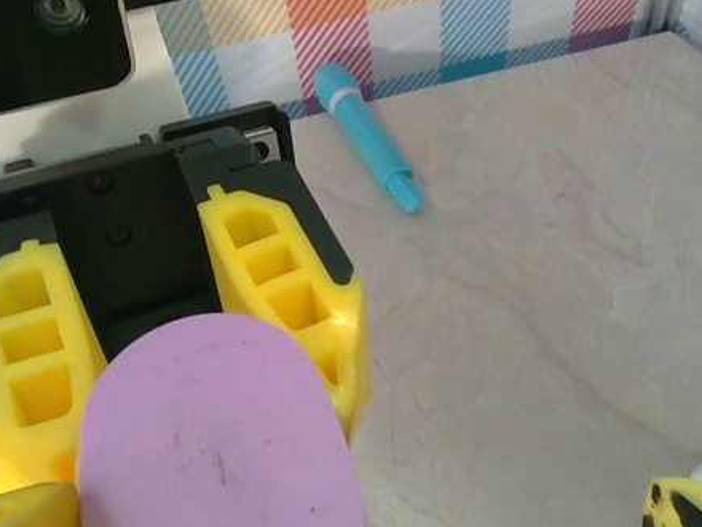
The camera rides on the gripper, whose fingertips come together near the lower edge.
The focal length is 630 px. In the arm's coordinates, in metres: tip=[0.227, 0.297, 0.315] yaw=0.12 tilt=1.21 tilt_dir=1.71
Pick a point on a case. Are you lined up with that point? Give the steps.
Case: at (220, 492)
Going straight down, the gripper lands at: (363, 515)
Gap right in the image ≈ -0.020 m
Gap up in the image ≈ 0.000 m
Image right, in the arm's axes = (cos(yaw), sin(yaw)) = (cos(0.12), sin(0.12)) = (0.993, 0.120)
Image up, in the arm's axes = (-sin(yaw), cos(yaw)) = (-0.120, 0.993)
Move = gap right × image right + gap up × image up = -0.020 × (0.993, 0.120) + 0.000 × (-0.120, 0.993) = (-0.020, -0.002) m
Target = tip + move = (0.227, 0.297) + (-0.020, -0.002) = (0.207, 0.295) m
Length of the move = √((-0.020)² + (-0.002)²) = 0.02010 m
Lined up (within 0.02 m)? 0.02010 ≥ 0.02, so no
